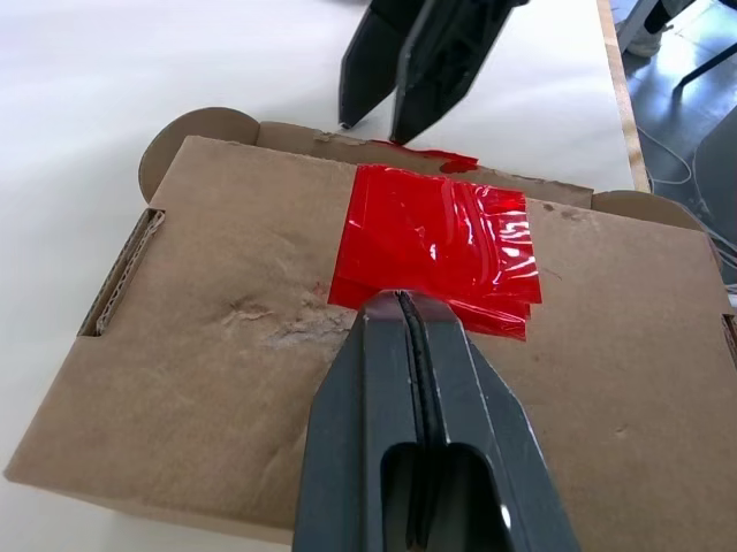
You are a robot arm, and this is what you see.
farther item, the spot at (554, 190) vs the spot at (731, 492): the spot at (554, 190)
depth of the red tape at (438, 246): 11cm
the spot at (432, 307) depth value: 9cm
the spot at (531, 400) depth value: 10cm
the spot at (189, 365) depth estimate: 9cm
viewer distance to the spot at (612, 258): 12cm
